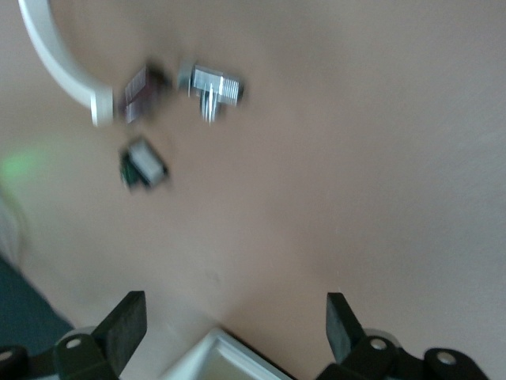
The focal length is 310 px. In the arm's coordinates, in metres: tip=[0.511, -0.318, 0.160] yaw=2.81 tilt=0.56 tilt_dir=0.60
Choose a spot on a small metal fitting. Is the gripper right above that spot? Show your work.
Small metal fitting: at (218, 89)
Going straight down, the gripper lands at: (303, 175)
Error right in the picture ≈ -0.076 m
Error up in the picture ≈ 0.081 m
Picture right, in the arm's axes = (cos(yaw), sin(yaw)) = (cos(2.81), sin(2.81)) = (-0.946, 0.326)
Picture up, in the arm's axes = (-sin(yaw), cos(yaw)) = (-0.326, -0.946)
Move = error right * picture right + error up * picture up = -0.076 * (-0.946, 0.326) + 0.081 * (-0.326, -0.946) = (0.045, -0.101) m
New position = tip + move = (0.511, -0.318) + (0.045, -0.101) = (0.556, -0.419) m
Distance to move = sqrt(0.045^2 + (-0.101)^2) = 0.111 m
Lined up (within 0.02 m)? 0.111 >= 0.02, so no
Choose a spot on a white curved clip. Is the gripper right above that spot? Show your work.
White curved clip: at (80, 85)
Going straight down, the gripper lands at: (303, 175)
Error right in the picture ≈ -0.240 m
Error up in the picture ≈ 0.076 m
Picture right, in the arm's axes = (cos(yaw), sin(yaw)) = (cos(2.81), sin(2.81)) = (-0.946, 0.326)
Picture up, in the arm's axes = (-sin(yaw), cos(yaw)) = (-0.326, -0.946)
Move = error right * picture right + error up * picture up = -0.240 * (-0.946, 0.326) + 0.076 * (-0.326, -0.946) = (0.202, -0.150) m
New position = tip + move = (0.511, -0.318) + (0.202, -0.150) = (0.713, -0.468) m
Distance to move = sqrt(0.202^2 + (-0.150)^2) = 0.252 m
Lined up (within 0.02 m)? 0.252 >= 0.02, so no
